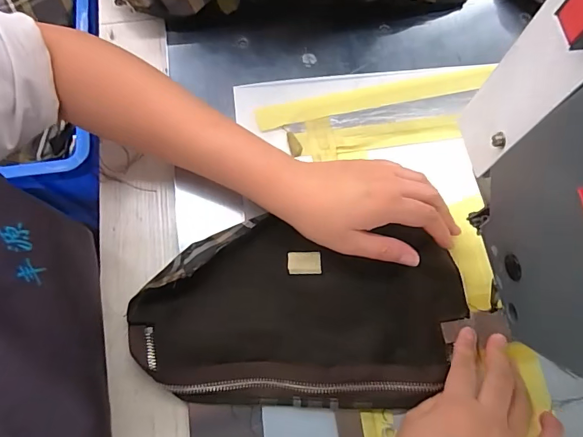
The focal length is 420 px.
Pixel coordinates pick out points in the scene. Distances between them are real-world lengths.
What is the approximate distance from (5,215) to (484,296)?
1.152ft

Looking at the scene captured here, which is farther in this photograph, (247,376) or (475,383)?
(247,376)

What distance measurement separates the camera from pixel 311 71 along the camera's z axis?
411 millimetres

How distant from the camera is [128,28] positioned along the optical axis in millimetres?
435

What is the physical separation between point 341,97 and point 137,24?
230 millimetres

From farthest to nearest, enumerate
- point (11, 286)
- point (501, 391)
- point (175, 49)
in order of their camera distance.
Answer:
1. point (175, 49)
2. point (501, 391)
3. point (11, 286)

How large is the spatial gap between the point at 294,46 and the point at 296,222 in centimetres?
20.7

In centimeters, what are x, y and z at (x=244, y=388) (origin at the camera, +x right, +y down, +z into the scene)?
(-3.6, 13.0, 31.7)

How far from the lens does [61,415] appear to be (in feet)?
0.770

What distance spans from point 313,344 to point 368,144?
0.188 meters

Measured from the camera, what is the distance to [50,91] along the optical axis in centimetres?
30.5

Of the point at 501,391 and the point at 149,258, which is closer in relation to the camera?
the point at 501,391

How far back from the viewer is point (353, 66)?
16.50 inches

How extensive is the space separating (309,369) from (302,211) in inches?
4.76

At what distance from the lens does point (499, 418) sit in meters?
0.264

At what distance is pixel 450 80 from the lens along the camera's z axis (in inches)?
16.11

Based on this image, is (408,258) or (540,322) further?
(408,258)

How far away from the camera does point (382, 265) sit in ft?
1.132

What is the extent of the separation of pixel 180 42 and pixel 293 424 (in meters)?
0.374

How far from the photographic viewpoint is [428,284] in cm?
34.2

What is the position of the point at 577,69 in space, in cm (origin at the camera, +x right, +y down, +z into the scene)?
(11.2, -5.9, 16.4)

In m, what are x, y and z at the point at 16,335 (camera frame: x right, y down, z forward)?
(-0.150, 0.064, 0.227)

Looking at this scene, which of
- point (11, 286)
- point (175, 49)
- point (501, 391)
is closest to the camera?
point (11, 286)
